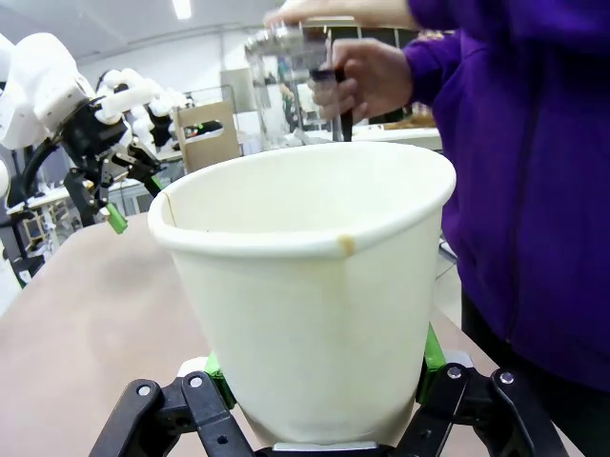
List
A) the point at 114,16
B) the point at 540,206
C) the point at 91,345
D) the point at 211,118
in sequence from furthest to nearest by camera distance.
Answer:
the point at 114,16
the point at 211,118
the point at 91,345
the point at 540,206

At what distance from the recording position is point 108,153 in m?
0.395

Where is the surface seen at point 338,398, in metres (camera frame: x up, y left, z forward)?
(-0.041, -0.009, 0.082)

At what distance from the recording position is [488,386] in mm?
91

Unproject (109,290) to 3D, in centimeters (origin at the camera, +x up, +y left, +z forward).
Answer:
(-8.0, 28.7, 44.9)

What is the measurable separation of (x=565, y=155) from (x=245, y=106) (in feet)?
20.203

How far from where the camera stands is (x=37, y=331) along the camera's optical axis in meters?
0.354

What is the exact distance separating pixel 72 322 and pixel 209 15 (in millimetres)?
5493

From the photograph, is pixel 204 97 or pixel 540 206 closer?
pixel 540 206

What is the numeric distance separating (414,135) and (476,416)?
1.609 metres

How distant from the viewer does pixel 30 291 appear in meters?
0.463

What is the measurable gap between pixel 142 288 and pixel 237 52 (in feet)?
19.885

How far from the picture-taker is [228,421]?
0.083 metres

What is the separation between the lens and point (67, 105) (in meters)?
0.334

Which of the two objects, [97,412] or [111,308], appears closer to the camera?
[97,412]

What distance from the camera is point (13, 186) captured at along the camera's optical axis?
1.807m

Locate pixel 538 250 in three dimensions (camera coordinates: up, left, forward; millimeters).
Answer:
(-12, -184, 232)

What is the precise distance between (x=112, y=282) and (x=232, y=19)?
19.048 feet

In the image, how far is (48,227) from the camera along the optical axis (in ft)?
5.902

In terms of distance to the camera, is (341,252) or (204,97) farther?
(204,97)

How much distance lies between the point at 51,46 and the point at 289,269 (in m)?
0.529

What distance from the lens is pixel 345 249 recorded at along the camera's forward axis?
0.061m

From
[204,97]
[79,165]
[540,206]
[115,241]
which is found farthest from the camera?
[204,97]
